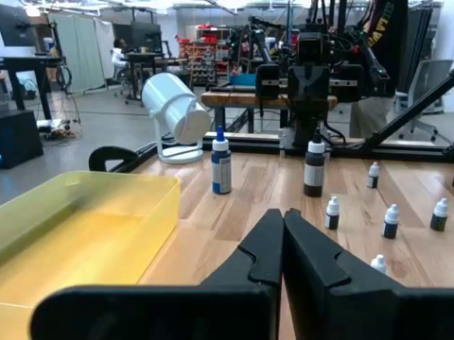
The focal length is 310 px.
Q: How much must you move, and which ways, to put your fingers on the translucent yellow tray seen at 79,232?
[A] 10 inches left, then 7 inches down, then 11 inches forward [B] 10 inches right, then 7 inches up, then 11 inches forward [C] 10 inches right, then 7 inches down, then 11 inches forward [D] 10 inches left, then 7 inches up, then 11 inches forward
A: [A]
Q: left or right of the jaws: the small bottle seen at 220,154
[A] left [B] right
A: [A]
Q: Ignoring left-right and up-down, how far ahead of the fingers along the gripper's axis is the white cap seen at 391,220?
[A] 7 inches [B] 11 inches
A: [B]
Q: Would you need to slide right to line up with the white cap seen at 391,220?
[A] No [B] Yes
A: [B]
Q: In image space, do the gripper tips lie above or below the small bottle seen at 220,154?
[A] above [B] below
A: [B]
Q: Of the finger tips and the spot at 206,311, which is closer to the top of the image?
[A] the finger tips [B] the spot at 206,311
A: [A]
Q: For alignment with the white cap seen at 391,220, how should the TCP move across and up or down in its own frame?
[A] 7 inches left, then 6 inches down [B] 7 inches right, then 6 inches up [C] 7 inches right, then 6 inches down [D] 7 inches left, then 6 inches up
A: [C]
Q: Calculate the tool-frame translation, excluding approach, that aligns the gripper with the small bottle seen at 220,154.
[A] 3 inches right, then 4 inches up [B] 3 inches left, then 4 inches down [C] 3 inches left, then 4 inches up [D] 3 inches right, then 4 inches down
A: [B]
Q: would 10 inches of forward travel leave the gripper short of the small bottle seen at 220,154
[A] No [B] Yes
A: [B]
